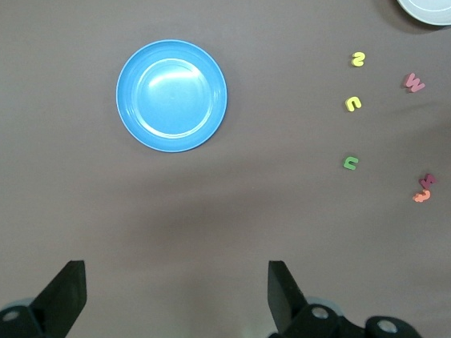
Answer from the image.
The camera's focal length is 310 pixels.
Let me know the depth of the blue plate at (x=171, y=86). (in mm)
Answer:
565 mm.
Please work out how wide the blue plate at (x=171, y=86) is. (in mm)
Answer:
195 mm.
